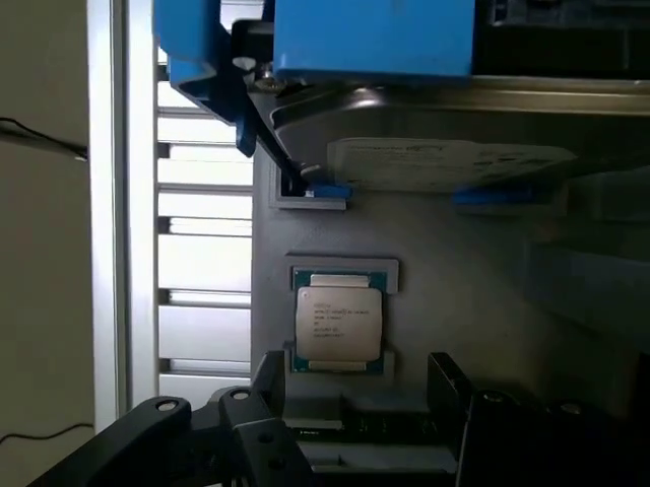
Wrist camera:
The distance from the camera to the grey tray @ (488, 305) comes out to 21 cm.
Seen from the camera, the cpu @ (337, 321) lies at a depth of 19 cm.
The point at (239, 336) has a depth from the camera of 22 cm.
